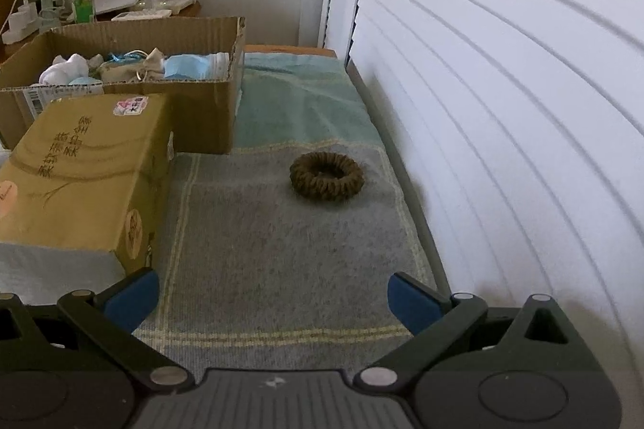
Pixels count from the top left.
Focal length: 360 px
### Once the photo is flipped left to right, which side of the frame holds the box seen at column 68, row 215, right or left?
right

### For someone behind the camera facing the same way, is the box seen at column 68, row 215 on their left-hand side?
yes

